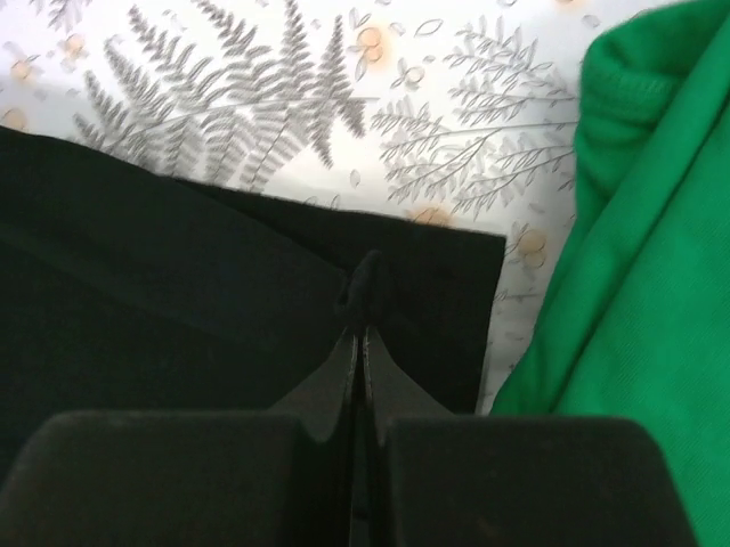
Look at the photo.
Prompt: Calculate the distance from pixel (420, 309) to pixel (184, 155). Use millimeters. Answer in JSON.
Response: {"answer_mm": 131}

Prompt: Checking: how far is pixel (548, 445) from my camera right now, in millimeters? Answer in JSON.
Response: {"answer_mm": 32}

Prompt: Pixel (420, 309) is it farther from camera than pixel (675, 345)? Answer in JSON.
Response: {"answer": true}

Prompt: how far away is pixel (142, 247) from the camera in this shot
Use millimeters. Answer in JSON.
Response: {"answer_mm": 206}

